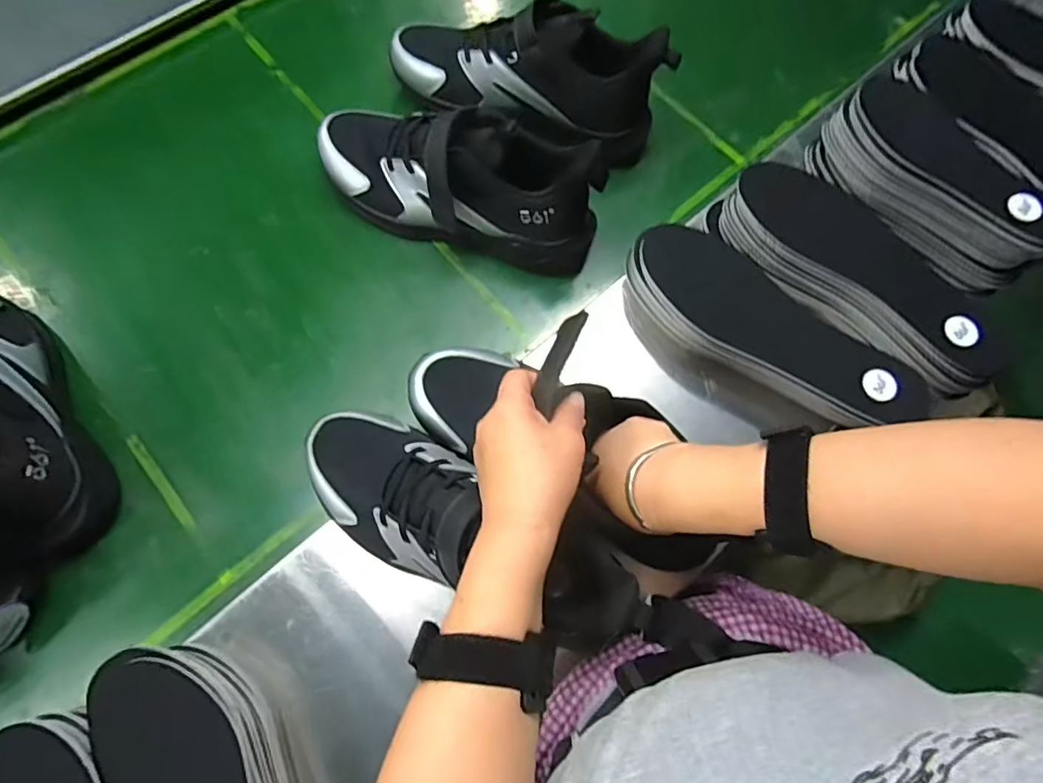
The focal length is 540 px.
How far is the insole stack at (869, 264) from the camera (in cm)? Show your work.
Edges: (736, 182), (994, 376)
Physical span across the view ≈ 29.3 cm
Span in pixels = sqrt((994 - 736)^2 + (376 - 182)^2) = 323 px
Depth = focal length * physical span / span in pixels = 540 * 29.3 / 323 = 49.0 cm
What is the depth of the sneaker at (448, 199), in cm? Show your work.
Edges: (317, 137), (594, 214)
Physical span across the view ≈ 27.3 cm
Span in pixels = sqrt((594 - 317)^2 + (214 - 137)^2) = 288 px
Depth = focal length * physical span / span in pixels = 540 * 27.3 / 288 = 51.2 cm
